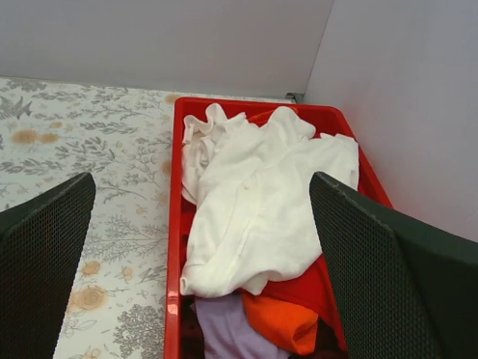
[INFO] the orange garment at [286, 324] L/R: right
[INFO] distance camera to the orange garment at [286, 324]: 36 centimetres
